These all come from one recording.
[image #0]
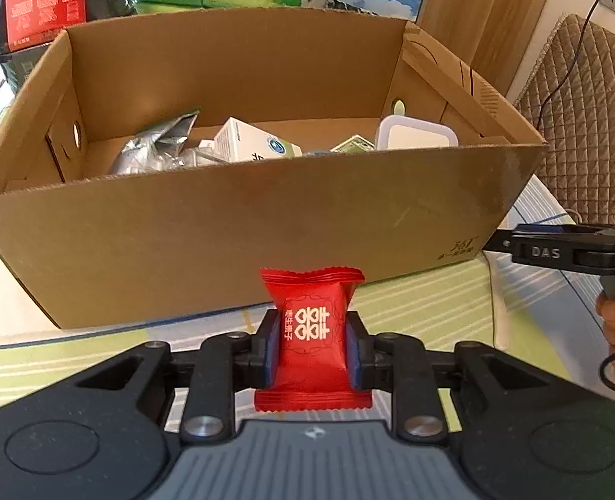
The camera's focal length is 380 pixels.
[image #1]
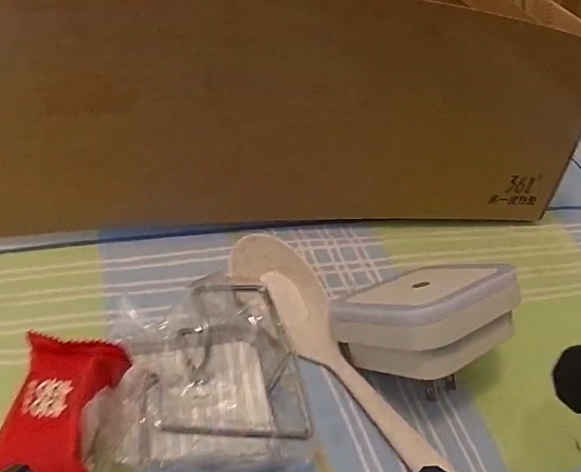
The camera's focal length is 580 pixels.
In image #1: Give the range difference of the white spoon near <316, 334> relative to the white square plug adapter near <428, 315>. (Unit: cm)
5.0 centimetres

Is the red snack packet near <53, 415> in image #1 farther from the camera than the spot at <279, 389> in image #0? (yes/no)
Yes

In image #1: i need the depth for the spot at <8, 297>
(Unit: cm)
24.1 centimetres

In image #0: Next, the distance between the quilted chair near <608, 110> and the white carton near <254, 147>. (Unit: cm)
77.3 centimetres

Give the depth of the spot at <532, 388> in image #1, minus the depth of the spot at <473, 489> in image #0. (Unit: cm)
20.3 centimetres

